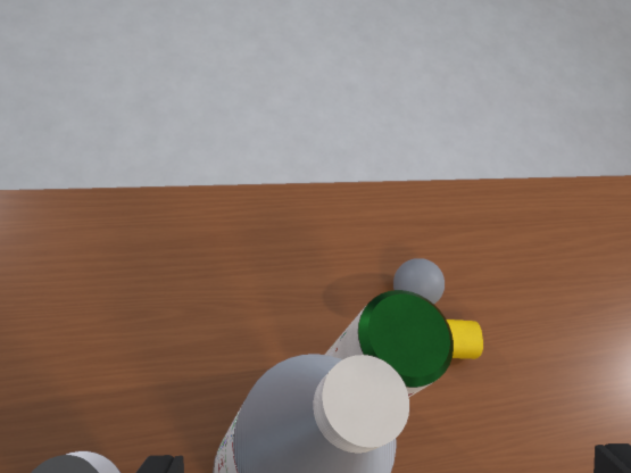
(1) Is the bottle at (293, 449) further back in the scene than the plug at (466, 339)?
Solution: No
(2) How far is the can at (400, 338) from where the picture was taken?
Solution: 28.5 cm
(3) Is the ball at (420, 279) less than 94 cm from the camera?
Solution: Yes
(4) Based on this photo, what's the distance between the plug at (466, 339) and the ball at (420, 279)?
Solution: 5.8 cm
